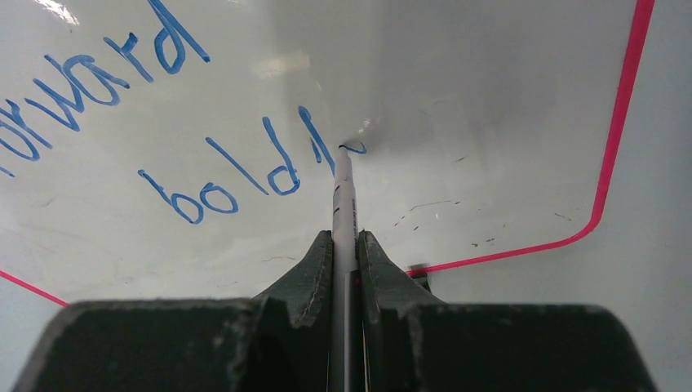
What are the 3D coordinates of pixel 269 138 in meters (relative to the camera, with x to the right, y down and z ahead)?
(-0.040, -0.030, 0.177)

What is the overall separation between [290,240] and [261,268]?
4.4 cm

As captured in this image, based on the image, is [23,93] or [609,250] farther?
[609,250]

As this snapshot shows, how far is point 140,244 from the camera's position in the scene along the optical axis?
0.243m

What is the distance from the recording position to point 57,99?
161mm

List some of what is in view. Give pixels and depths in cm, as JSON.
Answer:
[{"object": "marker", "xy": [343, 187], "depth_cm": 15.0}]

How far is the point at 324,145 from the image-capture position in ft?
0.591

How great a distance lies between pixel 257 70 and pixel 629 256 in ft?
0.903

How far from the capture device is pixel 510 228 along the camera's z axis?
0.228 m

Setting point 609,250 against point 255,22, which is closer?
point 255,22

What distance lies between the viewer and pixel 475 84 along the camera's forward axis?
0.507 ft

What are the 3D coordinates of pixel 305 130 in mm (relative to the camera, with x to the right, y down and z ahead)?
(-22, -33, 173)

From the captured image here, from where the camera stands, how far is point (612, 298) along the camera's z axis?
25.2 centimetres

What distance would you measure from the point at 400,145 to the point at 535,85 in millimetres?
66

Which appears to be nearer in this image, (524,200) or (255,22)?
(255,22)

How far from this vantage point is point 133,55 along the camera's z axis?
14.6cm

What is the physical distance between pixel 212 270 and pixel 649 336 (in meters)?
0.324

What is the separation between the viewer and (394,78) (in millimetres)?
153
